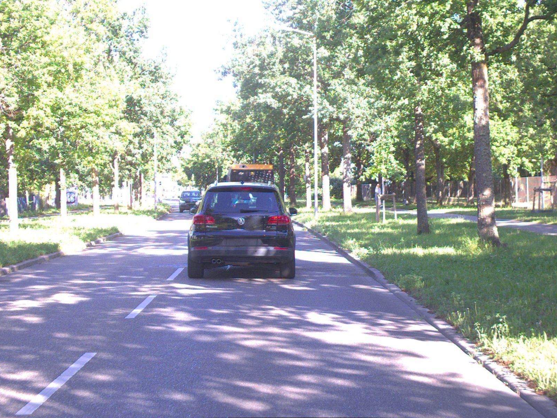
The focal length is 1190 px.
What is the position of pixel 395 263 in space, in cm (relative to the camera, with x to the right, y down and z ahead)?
(211, 97, 2142)

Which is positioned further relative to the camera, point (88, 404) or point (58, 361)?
point (58, 361)

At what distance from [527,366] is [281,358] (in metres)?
2.29

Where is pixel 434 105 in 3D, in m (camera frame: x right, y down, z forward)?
(4.13, -2.71, 31.49)

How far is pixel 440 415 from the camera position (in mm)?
8092

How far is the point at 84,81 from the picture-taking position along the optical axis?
40579 mm

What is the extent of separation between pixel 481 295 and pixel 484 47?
988 centimetres

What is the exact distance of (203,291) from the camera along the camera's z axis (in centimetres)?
1773

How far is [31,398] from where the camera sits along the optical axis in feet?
28.9

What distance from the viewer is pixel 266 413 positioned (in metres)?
8.12

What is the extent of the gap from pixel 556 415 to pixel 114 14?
45406 millimetres

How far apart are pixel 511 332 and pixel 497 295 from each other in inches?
146

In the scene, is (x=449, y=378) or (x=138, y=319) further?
(x=138, y=319)

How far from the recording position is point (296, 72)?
60.5 m

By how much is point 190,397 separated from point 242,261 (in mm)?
10412

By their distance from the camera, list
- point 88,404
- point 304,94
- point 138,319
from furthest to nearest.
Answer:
point 304,94
point 138,319
point 88,404

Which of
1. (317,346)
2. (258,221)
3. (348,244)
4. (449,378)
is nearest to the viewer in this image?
(449,378)

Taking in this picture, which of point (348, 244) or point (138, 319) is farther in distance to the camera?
point (348, 244)

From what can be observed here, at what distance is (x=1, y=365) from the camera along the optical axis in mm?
10473

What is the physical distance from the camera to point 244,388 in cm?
912

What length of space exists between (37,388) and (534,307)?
21.9ft

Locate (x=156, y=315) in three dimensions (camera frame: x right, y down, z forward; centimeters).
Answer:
(-145, 127, 1430)

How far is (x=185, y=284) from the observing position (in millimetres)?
19000
